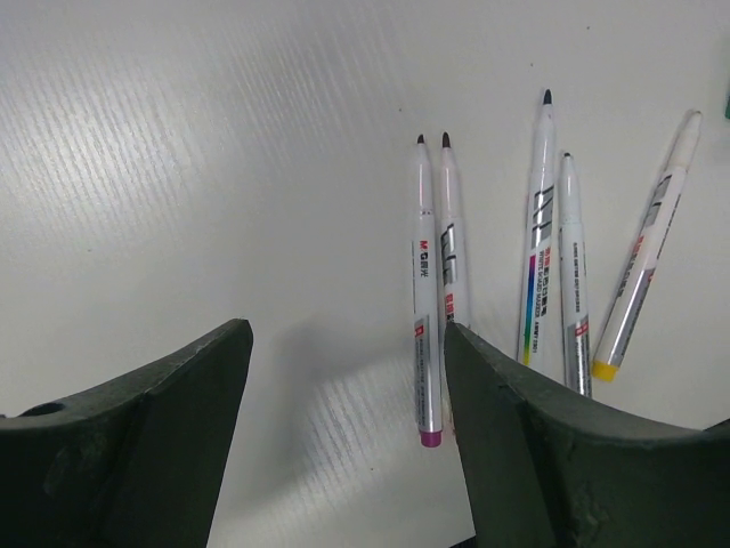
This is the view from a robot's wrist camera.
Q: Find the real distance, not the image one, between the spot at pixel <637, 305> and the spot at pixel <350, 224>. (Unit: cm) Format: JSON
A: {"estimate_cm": 13.3}
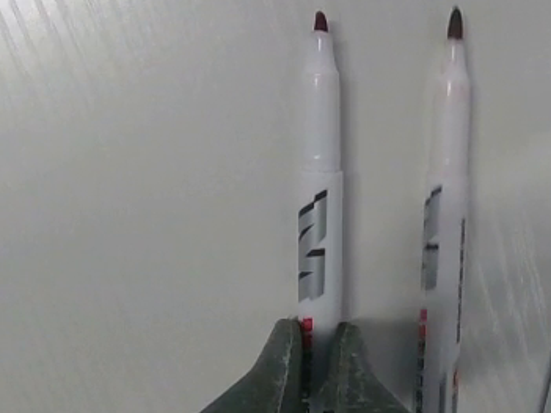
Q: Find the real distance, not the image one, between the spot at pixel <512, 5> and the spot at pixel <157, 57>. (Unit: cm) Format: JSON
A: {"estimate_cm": 7.8}
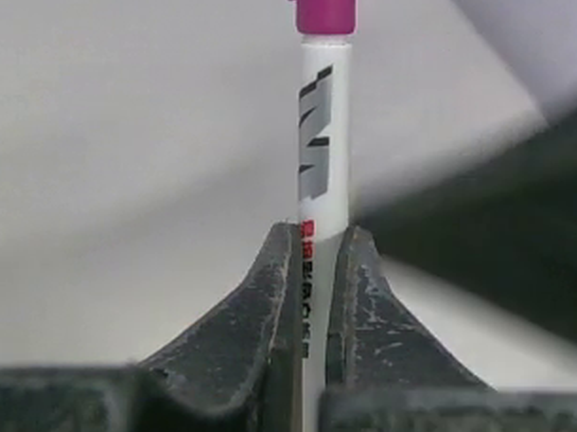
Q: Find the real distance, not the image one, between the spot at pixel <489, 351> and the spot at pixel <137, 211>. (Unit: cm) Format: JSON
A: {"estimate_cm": 23.8}
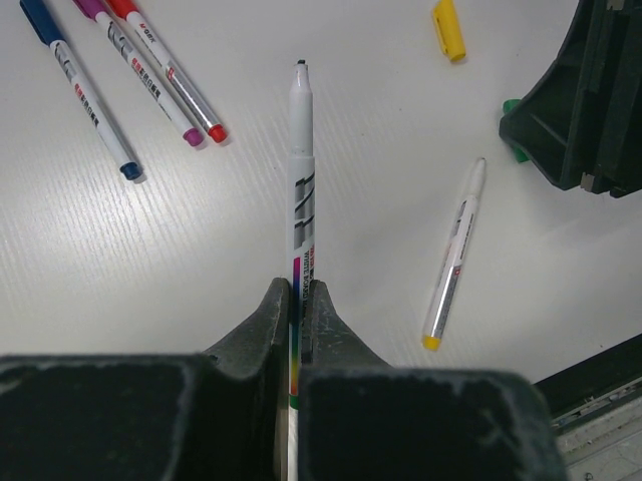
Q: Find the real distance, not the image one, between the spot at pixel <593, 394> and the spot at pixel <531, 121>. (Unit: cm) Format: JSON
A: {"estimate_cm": 18.5}
